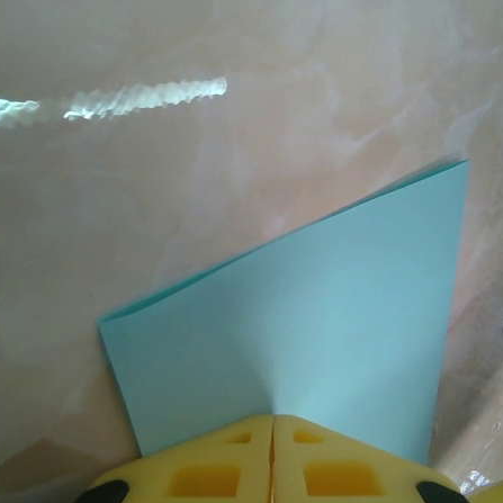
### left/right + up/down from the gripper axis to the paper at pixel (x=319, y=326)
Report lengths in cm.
1.0 centimeters right; 2.1 centimeters up

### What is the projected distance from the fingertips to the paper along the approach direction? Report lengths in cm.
1.0 centimeters

